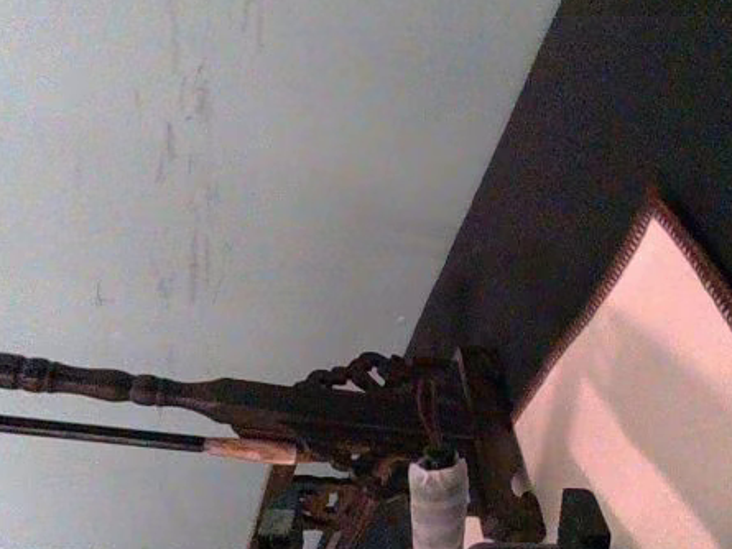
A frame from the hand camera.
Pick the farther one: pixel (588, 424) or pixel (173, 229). Pixel (173, 229) sits farther back.
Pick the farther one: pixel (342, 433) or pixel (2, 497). Pixel (2, 497) sits farther back.
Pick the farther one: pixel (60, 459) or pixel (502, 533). Pixel (60, 459) sits farther back.
